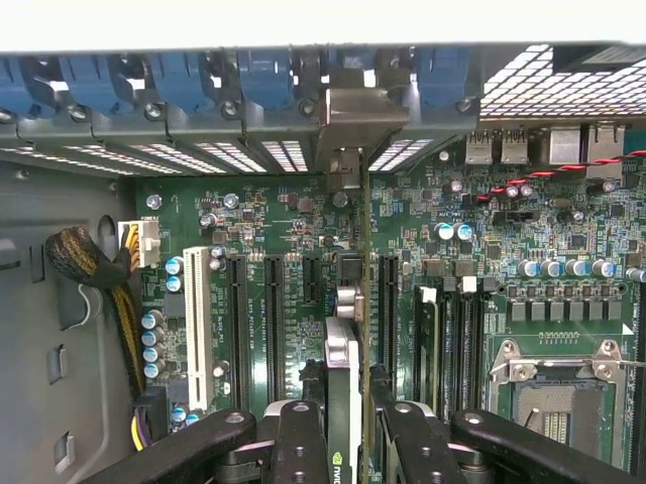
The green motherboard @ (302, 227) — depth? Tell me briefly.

It's 215 mm away.

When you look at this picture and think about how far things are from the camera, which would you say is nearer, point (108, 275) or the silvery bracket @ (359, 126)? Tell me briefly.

I'd say the silvery bracket @ (359, 126).

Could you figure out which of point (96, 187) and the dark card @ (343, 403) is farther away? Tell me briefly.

That would be point (96, 187).

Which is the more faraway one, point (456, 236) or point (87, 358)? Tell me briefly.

It would be point (456, 236).

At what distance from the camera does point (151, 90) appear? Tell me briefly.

The depth is 101 mm.

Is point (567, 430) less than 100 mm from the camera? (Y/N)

N.

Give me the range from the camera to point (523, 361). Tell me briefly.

Somewhere near 216 mm.

